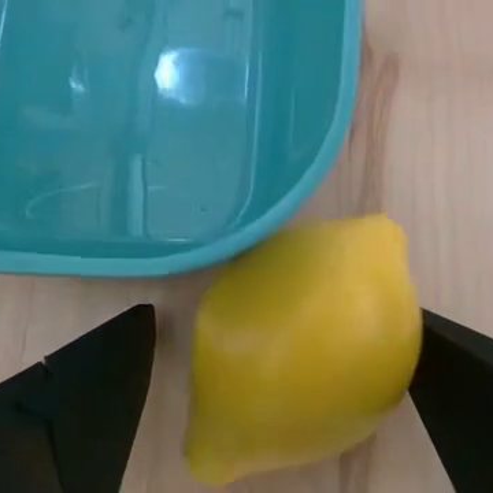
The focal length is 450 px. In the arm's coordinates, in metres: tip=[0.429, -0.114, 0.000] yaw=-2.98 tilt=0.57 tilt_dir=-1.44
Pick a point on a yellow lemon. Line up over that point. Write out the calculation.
Yellow lemon: pixel (308, 329)
Spot straight below the gripper: (278, 328)
Error right in the picture ≈ 0.002 m
Error up in the picture ≈ -0.001 m
Picture right, in the arm's axes = (cos(yaw), sin(yaw)) = (cos(-2.98), sin(-2.98)) = (-0.987, -0.161)
Picture up, in the arm's axes = (-sin(yaw), cos(yaw)) = (0.161, -0.987)
Move = error right · picture right + error up · picture up = 0.002 · (-0.987, -0.161) + (-0.001) · (0.161, -0.987) = (-0.002, 0.001) m
Target = tip + move = (0.429, -0.114) + (-0.002, 0.001) = (0.427, -0.113) m
Length of the move = √((-0.002)² + 0.001²) = 0.002 m
Lined up to begin with (within 0.02 m)? 0.002 < 0.02, so yes
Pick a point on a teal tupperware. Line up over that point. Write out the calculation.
Teal tupperware: pixel (77, 137)
Spot straight below the gripper: (278, 328)
Error right in the picture ≈ -0.053 m
Error up in the picture ≈ 0.051 m
Picture right, in the arm's axes = (cos(yaw), sin(yaw)) = (cos(-2.98), sin(-2.98)) = (-0.987, -0.161)
Picture up, in the arm's axes = (-sin(yaw), cos(yaw)) = (0.161, -0.987)
Move = error right · picture right + error up · picture up = -0.053 · (-0.987, -0.161) + 0.051 · (0.161, -0.987) = (0.061, -0.042) m
Target = tip + move = (0.429, -0.114) + (0.061, -0.042) = (0.490, -0.156) m
Length of the move = √(0.061² + (-0.042)²) = 0.074 m
Lined up to begin with (within 0.02 m)? 0.074 ≥ 0.02, so no
